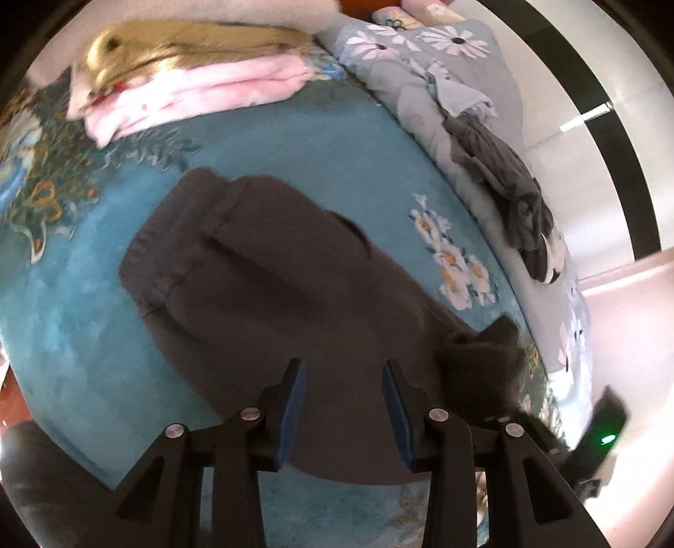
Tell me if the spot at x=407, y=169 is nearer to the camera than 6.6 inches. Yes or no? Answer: No
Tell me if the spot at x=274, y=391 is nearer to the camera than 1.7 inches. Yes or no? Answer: No
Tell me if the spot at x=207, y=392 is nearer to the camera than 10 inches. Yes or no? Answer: Yes
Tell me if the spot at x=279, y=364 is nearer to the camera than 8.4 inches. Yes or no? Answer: Yes
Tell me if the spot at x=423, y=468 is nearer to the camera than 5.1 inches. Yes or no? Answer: Yes
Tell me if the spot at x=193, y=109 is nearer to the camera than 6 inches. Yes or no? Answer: No
